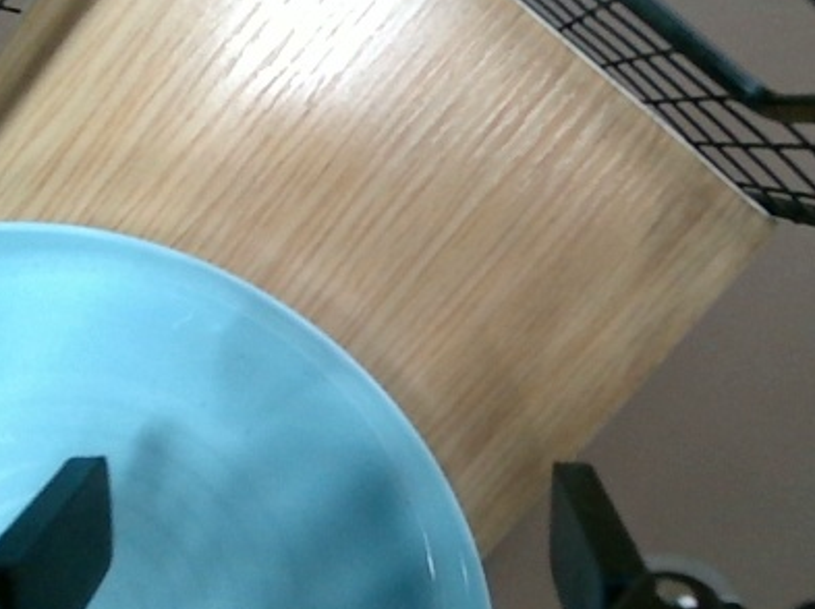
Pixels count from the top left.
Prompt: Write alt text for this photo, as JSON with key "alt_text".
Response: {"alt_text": "Close-up from a gripper camera of part of a glossy light blue plate on a wood-grain surface, with a black wire basket in the corner."}

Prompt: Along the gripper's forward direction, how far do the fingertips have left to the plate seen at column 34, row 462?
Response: 0.6 cm

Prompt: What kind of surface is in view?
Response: Light wood-grain surface

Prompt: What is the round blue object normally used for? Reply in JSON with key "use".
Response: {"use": "serving or holding food"}

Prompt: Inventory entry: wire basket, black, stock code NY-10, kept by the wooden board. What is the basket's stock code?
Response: NY-10

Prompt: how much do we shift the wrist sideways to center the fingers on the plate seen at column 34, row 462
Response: 6.5 cm left

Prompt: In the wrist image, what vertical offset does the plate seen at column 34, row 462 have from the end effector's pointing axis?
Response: 0.3 cm up

